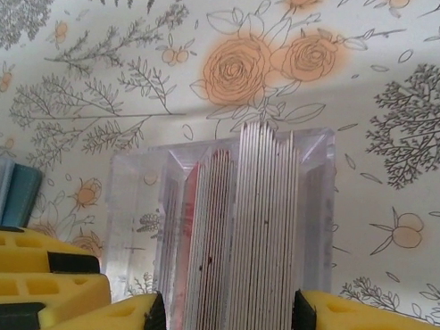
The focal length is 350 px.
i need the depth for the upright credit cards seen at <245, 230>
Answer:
10.8 cm
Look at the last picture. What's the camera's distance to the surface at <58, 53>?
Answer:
26.2 cm
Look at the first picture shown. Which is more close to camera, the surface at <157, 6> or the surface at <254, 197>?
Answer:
the surface at <254, 197>
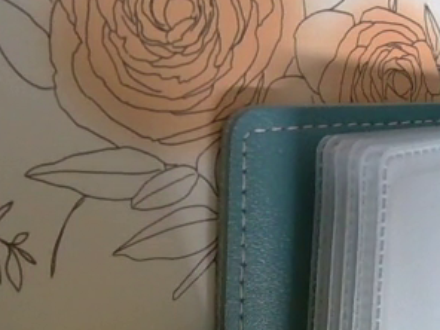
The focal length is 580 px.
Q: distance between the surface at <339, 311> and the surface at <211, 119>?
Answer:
3.6 cm
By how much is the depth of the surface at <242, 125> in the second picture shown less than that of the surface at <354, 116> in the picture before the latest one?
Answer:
7.7 cm
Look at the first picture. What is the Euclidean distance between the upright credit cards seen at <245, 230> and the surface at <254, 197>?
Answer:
1.1 cm
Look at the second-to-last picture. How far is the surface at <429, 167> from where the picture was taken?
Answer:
14.8 cm
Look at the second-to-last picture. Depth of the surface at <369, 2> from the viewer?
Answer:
17.6 cm
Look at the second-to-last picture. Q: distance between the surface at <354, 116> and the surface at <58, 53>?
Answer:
21.7 cm
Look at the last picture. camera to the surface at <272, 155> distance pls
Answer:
9.1 cm
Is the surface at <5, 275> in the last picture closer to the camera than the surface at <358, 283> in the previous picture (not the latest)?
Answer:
yes
